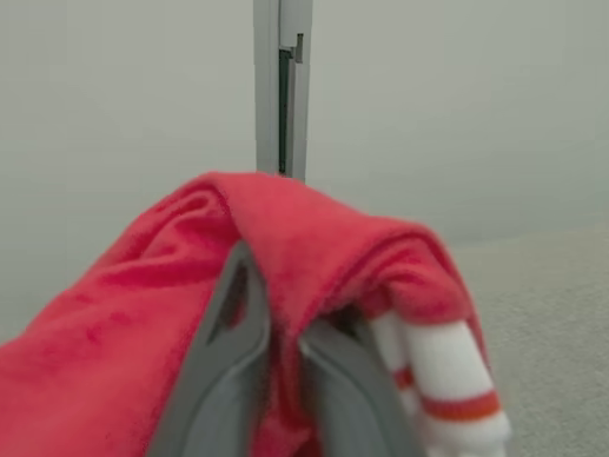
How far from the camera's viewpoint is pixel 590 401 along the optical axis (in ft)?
1.02

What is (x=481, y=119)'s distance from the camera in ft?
2.67

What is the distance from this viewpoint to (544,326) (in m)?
0.38

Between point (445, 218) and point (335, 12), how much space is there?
0.35 meters

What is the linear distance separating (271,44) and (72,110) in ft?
0.79

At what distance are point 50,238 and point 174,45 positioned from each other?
0.28 meters

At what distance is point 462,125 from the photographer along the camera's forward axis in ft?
2.64

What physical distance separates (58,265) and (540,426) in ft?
1.94

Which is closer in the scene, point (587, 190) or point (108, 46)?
point (108, 46)

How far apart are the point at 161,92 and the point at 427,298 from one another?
620 millimetres

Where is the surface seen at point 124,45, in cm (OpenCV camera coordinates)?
(-19.7, -20.0, 62.3)

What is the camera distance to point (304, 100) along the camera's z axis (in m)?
0.72

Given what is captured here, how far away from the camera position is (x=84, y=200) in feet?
2.24

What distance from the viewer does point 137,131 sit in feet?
2.19

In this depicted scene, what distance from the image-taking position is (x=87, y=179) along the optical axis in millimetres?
672

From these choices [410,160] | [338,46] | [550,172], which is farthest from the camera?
[550,172]

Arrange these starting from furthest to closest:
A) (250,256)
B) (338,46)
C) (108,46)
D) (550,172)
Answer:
1. (550,172)
2. (338,46)
3. (108,46)
4. (250,256)

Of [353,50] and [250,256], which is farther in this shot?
[353,50]

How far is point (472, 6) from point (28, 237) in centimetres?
61.9

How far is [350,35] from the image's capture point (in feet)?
2.30

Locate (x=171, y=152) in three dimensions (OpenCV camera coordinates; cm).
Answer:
(-16.0, -9.1, 69.2)

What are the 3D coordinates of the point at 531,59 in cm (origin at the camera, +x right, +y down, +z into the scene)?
(31.3, -23.3, 79.5)
